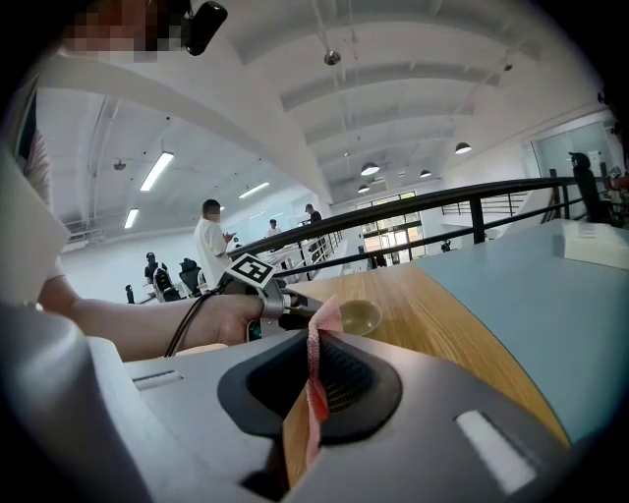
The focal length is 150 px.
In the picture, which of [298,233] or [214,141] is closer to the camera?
[298,233]

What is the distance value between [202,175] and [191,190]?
3.272 feet

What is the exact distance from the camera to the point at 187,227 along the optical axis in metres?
5.149

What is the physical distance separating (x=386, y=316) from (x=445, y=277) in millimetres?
258

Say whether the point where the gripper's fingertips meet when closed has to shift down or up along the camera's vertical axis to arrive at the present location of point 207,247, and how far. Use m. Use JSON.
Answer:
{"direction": "up", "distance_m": 0.131}

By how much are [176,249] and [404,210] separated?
24.242ft

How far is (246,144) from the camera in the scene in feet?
4.620

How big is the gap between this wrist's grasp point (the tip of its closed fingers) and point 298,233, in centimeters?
75.9

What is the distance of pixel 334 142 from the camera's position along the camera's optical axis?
4188 mm

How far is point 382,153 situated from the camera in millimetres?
5141

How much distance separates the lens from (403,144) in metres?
4.480

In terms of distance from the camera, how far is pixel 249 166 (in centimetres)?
434.3

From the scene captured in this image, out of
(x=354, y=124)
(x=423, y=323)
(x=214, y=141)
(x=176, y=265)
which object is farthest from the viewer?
(x=176, y=265)

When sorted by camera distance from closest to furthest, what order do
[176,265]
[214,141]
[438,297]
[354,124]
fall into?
[438,297], [214,141], [354,124], [176,265]

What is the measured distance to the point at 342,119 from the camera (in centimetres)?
314.2

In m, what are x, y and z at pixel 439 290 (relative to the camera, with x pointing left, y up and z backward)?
(-0.345, -0.094, -0.327)

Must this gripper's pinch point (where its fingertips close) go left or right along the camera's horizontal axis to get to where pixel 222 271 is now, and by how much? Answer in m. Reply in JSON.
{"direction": "left", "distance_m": 0.831}

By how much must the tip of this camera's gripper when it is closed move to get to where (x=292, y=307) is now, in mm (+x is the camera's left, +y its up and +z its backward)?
(26, -30, -121)

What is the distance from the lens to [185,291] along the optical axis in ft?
15.292

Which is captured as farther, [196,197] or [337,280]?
[196,197]

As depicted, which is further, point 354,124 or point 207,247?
point 354,124

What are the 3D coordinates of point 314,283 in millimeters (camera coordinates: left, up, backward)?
(-8, -129, -679)

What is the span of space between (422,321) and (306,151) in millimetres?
4793

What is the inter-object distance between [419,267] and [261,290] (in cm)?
56.7

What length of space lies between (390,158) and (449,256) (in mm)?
7137

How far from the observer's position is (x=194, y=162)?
116.75 inches

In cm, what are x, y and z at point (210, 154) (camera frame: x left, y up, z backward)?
(271.4, 268.0, -301.0)
